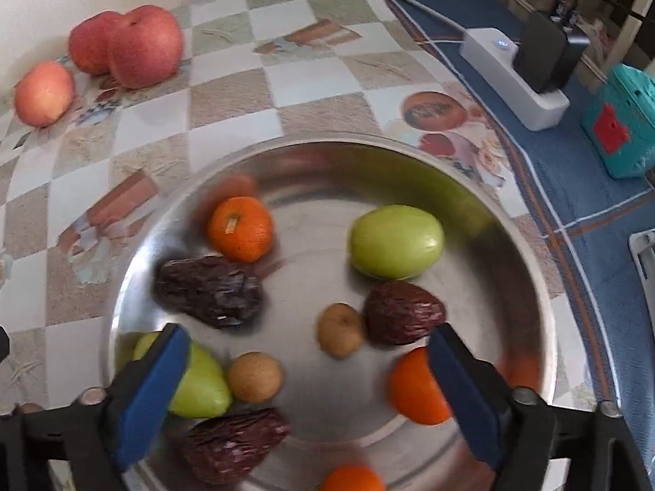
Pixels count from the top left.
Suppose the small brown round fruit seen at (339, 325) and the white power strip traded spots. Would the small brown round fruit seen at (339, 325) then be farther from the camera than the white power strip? yes
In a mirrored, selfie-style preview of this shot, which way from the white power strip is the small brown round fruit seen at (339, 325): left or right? right
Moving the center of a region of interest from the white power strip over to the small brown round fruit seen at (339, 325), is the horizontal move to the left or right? left
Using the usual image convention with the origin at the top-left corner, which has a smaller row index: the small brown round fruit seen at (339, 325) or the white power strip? the white power strip
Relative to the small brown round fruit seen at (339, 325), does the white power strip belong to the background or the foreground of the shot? the background
